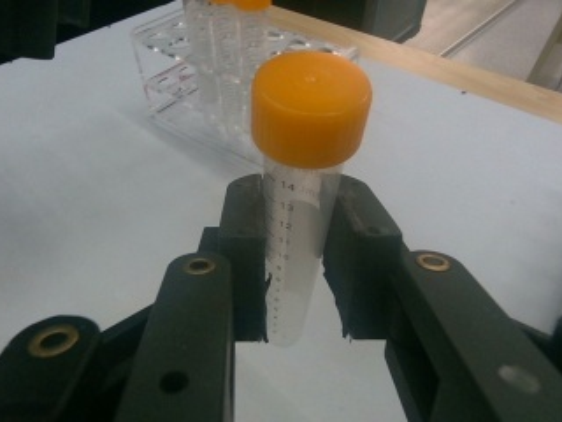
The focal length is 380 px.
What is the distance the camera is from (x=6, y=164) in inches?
11.35

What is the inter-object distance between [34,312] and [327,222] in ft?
0.65

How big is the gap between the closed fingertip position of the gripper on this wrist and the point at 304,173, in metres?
0.04

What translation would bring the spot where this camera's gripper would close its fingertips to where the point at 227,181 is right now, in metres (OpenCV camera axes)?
(-0.044, -0.028, 0.167)

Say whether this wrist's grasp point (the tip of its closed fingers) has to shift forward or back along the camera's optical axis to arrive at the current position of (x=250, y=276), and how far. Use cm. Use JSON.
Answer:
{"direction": "back", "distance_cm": 3.6}

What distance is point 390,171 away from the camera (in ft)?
0.95

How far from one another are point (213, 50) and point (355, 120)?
22.1 cm

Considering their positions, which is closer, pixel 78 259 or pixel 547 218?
pixel 78 259

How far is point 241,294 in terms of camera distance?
7.8 centimetres

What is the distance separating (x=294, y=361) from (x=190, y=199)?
13.3 cm

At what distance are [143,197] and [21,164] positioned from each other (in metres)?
0.11

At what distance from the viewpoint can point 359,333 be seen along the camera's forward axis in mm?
84

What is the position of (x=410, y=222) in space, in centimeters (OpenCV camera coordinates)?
(8.5, 0.8, 25.6)

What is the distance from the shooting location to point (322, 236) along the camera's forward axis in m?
0.09

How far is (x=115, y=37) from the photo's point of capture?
1.463 feet

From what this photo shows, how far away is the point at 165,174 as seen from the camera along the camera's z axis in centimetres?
28.4

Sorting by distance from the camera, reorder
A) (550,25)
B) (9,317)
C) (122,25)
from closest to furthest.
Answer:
1. (9,317)
2. (122,25)
3. (550,25)

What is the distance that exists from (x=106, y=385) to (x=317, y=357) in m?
0.15

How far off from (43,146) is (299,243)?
300 mm

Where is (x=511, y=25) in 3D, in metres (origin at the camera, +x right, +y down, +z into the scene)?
(1.301, -1.046, 2.187)

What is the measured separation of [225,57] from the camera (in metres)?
0.25

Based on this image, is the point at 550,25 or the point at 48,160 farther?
the point at 550,25

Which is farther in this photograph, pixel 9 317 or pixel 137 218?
pixel 137 218

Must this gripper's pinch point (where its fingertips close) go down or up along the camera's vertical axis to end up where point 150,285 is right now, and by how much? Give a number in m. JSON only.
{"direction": "down", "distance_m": 0.037}

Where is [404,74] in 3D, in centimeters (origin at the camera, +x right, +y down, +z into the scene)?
(12.4, -13.7, 38.8)

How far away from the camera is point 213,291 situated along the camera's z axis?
66 millimetres

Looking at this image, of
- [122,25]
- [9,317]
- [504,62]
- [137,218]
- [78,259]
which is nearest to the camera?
[9,317]
